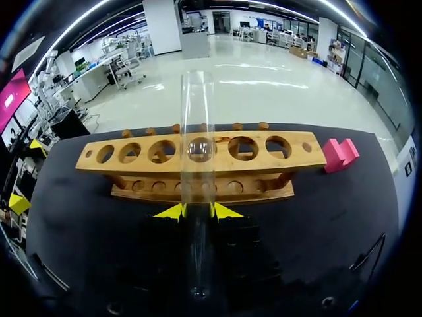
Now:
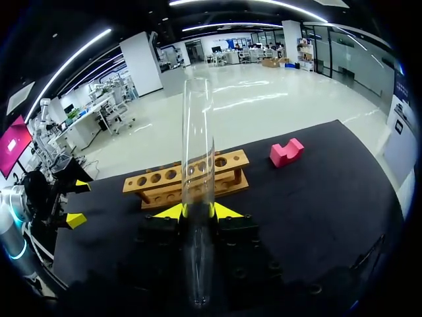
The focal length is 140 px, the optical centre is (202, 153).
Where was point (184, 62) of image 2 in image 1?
[209, 30]
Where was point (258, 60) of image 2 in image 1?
[286, 46]
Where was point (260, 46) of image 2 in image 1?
[291, 33]
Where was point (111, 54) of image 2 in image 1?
[132, 11]
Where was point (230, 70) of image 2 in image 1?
[255, 47]
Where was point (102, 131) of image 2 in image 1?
[110, 85]
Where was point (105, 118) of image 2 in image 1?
[115, 72]
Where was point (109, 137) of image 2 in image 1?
[115, 91]
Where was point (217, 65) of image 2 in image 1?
[243, 39]
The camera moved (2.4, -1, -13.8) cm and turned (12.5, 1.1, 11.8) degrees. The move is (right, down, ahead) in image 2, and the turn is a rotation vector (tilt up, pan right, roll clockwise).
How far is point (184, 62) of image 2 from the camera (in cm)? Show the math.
Match in image 1: (209, 30)
Lens distortion: too large to triangulate
Depth ≈ 533.0 cm
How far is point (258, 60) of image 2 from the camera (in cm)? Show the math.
Match in image 1: (286, 46)
Lens distortion: too large to triangulate
Depth ≈ 499.9 cm
